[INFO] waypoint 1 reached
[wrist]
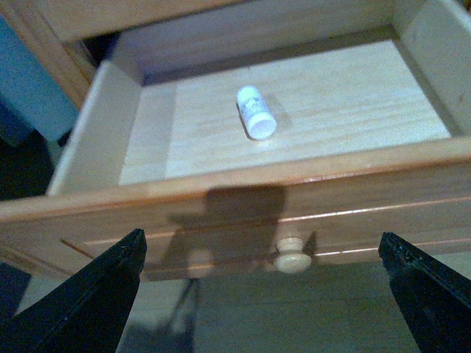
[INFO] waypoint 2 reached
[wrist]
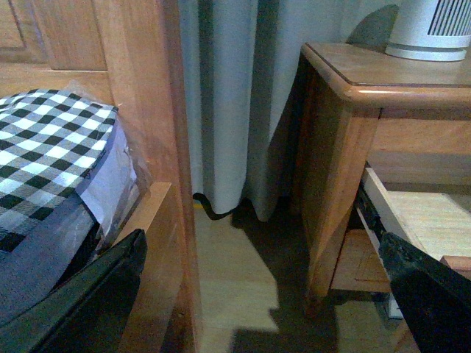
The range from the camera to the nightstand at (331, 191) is 44.7cm.
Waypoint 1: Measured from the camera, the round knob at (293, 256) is 18.9cm away.
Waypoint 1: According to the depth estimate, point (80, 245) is 19.8cm from the camera.
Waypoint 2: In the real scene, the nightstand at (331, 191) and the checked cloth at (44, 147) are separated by 37.1cm, point to point.
